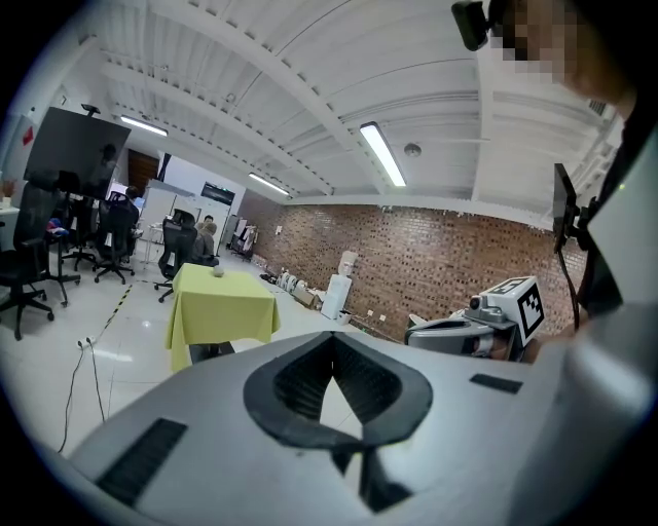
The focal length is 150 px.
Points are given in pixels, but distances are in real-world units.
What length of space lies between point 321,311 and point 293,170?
10.157 ft

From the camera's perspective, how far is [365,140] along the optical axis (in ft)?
6.389

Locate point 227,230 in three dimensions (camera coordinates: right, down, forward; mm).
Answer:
(-5708, -1602, 7794)

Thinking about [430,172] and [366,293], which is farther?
[366,293]

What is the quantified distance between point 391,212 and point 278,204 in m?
4.318

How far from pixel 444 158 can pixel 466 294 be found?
201.7 cm

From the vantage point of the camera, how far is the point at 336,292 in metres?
2.916

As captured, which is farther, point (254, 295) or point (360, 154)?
point (360, 154)

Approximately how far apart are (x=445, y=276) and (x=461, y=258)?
382 mm

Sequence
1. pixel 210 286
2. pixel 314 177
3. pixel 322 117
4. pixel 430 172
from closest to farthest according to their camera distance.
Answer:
pixel 210 286, pixel 322 117, pixel 430 172, pixel 314 177

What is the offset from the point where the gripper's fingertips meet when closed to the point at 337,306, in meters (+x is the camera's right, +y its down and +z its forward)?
(0.163, 0.870, 2.801)

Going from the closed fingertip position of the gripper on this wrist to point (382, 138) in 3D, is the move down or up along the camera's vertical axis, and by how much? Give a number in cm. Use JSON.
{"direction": "up", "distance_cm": 134.1}

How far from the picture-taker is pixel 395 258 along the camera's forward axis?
2.650m

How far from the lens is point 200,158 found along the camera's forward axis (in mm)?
2951

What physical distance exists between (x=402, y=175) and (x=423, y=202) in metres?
0.898

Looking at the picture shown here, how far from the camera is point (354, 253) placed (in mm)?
3023

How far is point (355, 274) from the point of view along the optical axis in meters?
3.093

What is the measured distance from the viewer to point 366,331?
2.693 m

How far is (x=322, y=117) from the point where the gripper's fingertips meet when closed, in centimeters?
231.0

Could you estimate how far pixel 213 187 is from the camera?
6743 millimetres

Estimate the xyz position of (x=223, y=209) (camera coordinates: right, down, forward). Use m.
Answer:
(-3.602, -1.712, 4.588)

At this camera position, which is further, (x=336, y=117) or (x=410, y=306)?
(x=410, y=306)

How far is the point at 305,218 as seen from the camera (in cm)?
439.4

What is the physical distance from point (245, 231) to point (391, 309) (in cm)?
595.8

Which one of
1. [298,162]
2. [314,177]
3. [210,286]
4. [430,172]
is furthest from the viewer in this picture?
[314,177]

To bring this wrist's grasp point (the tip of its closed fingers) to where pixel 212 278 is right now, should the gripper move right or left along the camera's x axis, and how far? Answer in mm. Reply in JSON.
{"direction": "left", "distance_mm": 846}

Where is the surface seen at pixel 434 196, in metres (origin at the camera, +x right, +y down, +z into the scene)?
(1.887, -1.116, 2.356)
